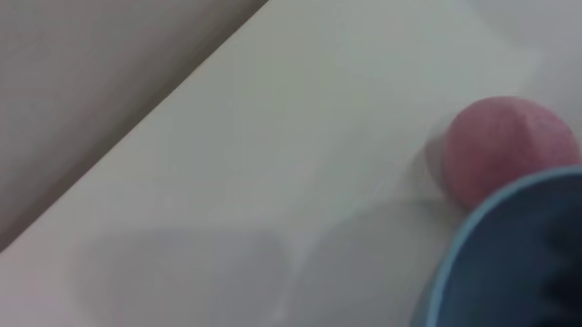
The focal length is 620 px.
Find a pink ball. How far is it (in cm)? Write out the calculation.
Pixel: (505, 149)
Edges: (431, 173), (561, 118)
Apparent span = sqrt((561 - 431)^2 + (173 - 118)^2) = 141 px
Actual span: about 6.8 cm
Distance from the camera = focal length * actual span / apparent span = 620 * 6.8 / 141 = 29.9 cm
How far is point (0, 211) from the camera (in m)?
0.351
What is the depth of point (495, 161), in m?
0.289
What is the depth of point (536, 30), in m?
0.375
